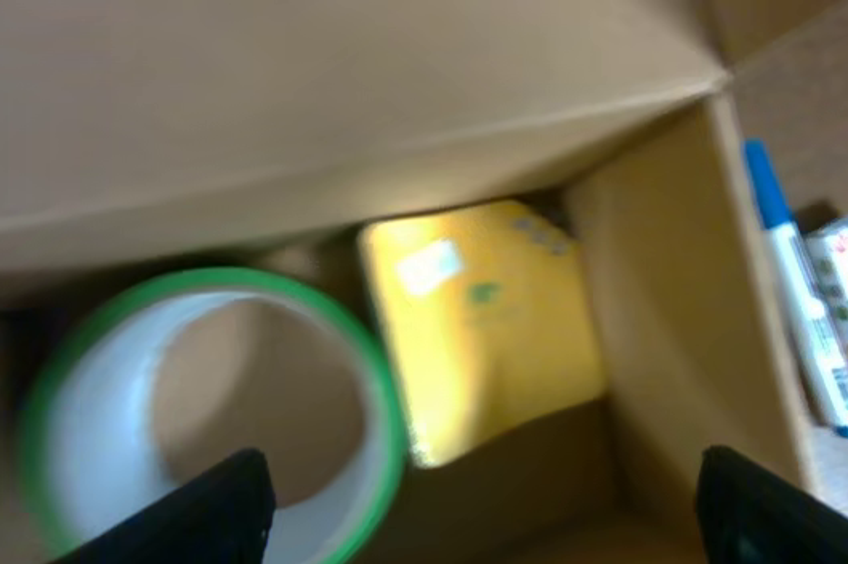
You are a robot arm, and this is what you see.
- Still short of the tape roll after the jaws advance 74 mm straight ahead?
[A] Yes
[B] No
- B
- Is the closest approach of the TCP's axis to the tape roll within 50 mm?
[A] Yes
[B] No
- B
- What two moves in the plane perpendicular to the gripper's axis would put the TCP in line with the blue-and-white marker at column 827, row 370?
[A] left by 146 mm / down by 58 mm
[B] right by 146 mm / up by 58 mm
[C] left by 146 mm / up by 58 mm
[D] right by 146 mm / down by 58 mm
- D
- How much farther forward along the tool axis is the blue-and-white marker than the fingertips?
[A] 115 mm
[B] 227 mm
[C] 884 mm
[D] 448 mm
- A
